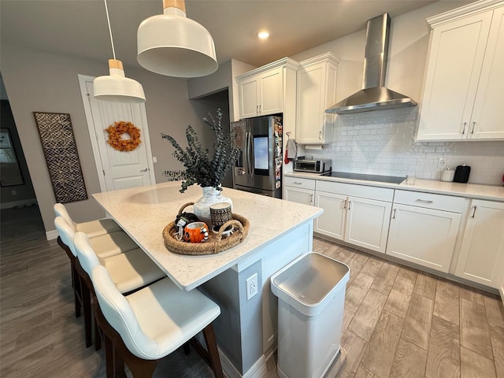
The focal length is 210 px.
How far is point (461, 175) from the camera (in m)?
2.148
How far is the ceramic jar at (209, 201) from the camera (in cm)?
118.7
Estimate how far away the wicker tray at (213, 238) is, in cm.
94.1
